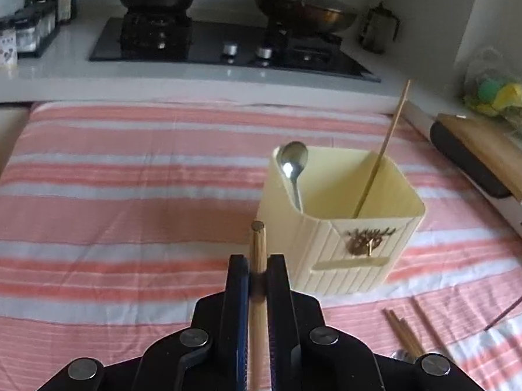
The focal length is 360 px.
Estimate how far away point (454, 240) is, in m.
0.51
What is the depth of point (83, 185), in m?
0.46
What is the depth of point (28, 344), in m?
0.27
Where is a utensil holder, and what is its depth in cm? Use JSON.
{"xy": [343, 248], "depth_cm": 34.1}
